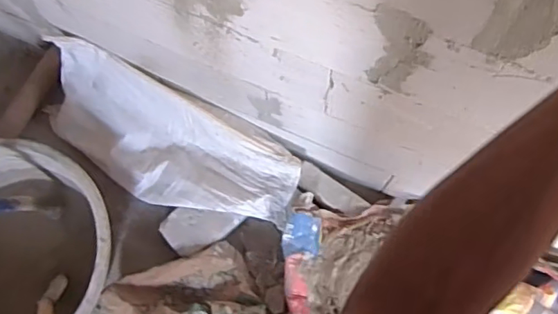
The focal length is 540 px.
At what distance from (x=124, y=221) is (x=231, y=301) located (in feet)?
1.296

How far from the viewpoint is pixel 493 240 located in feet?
0.952

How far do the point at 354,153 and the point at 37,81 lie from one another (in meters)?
0.947

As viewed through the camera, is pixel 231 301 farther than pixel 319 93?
Yes

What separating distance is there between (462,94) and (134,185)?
92.0 centimetres

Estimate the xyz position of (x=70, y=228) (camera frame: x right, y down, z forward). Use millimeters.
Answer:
(-565, 194, 1458)

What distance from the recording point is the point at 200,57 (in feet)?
3.550

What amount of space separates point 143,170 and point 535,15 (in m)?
1.061

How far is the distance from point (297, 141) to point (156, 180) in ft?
1.250

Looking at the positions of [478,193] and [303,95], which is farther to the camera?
[303,95]

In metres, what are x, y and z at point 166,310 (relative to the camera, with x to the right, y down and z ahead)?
(-0.270, 0.369, 1.293)

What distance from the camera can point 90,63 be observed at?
1.353 m

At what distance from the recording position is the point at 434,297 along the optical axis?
290 millimetres

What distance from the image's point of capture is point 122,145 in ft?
4.581

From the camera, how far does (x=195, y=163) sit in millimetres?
1342

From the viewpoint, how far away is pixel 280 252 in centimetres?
135.5

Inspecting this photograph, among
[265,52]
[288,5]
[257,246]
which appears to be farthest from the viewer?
[257,246]

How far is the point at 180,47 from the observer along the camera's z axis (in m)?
1.097

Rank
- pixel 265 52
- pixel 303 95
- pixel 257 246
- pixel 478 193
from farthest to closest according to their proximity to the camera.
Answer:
pixel 257 246 > pixel 303 95 > pixel 265 52 > pixel 478 193

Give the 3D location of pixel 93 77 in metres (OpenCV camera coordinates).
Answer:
(-0.477, -0.204, 1.385)

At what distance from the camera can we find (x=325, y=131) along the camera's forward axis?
1133 millimetres

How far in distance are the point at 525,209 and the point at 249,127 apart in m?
1.043

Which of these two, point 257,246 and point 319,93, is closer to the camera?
point 319,93
